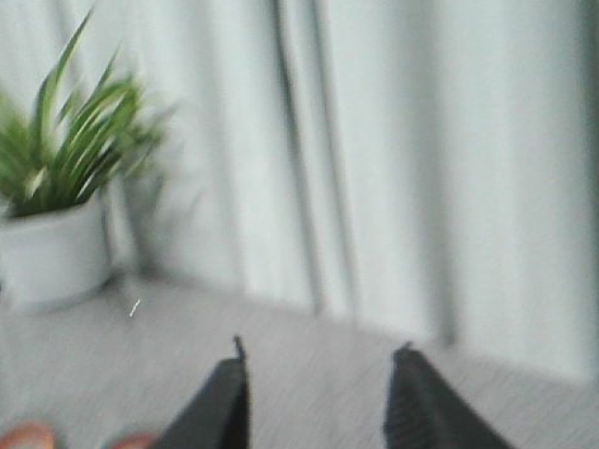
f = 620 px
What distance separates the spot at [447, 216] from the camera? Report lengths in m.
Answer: 0.614
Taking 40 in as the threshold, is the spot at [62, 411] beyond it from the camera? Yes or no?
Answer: no
